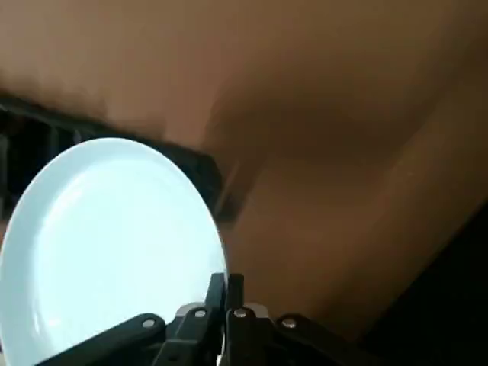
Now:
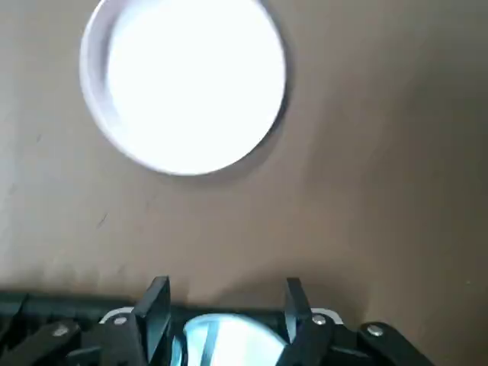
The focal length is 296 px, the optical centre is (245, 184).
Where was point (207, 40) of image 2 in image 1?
out of view
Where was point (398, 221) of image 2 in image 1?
[345, 85]
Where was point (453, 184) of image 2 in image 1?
[419, 53]
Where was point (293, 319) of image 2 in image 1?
on the gripper
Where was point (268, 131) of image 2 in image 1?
out of view
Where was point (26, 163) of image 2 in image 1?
out of view
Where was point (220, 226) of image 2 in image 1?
[135, 43]
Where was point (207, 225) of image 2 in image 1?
[120, 37]
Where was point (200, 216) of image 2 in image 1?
[111, 24]
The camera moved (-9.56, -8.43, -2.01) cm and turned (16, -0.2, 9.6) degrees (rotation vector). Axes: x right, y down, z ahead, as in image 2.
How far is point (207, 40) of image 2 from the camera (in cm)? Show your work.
In image 1: out of view, so can't triangulate
Estimated depth ≈ 28.5 cm
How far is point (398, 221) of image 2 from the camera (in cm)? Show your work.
In image 1: (345, 85)
Lens distortion: small
Without the rotation = (345, 85) rotated by (-16, 0.2, -9.6) degrees = (330, 156)
Parallax in x = 330 - 398 = -68 px
Pixels from centre = 330 - 245 = 85 px
Depth = (focal length · move right - pixels from centre · move ahead) / parallax = (296 · (-9.56) - 85 · (-2.01)) / (-68) = (-2829.76 - (-170.85)) / (-68) = -2658.91 / (-68) = 39.1 cm
